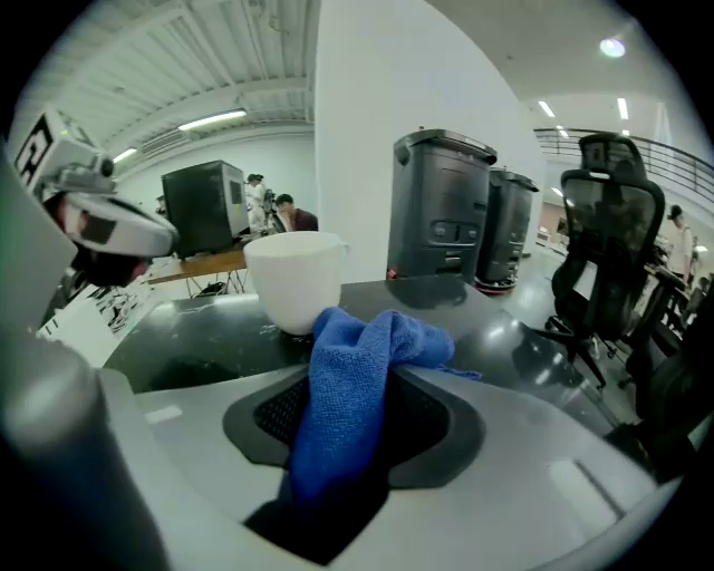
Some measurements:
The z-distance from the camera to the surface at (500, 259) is 115.4 centimetres.
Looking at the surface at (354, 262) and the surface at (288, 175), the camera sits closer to the surface at (354, 262).
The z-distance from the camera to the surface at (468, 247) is 86.6 centimetres.
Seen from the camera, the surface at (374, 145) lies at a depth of 43.8 centimetres.
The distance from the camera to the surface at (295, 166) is 298.5 centimetres.
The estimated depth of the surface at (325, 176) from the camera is 45.4 centimetres.
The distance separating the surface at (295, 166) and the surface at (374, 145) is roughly 350.1 centimetres.
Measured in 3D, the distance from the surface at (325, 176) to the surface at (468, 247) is 85.6 centimetres.
